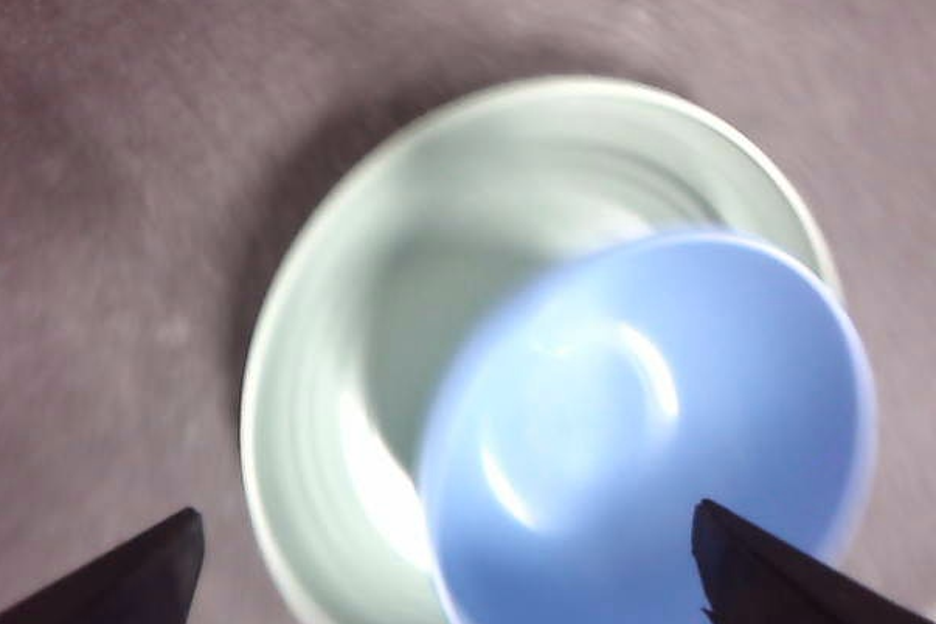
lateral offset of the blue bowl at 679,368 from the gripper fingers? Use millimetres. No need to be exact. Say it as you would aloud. Seventy-five millimetres to the right.
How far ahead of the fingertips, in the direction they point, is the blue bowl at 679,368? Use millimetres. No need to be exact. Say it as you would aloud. One hundred fourteen millimetres.
